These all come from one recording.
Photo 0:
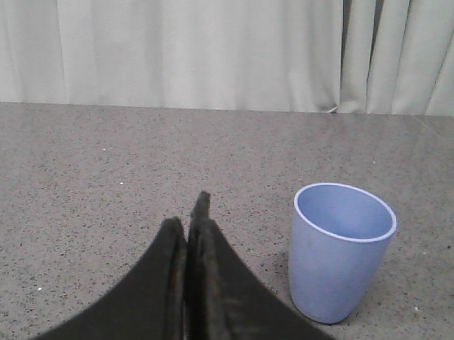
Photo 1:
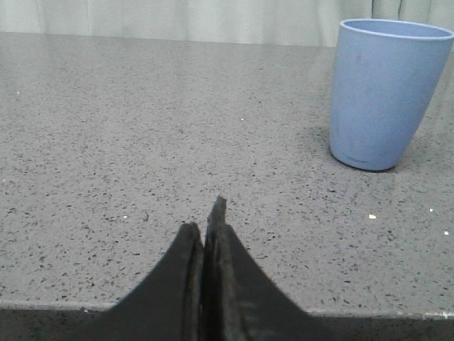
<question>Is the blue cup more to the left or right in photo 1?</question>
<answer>right</answer>
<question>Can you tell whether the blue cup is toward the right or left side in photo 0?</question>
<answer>right</answer>
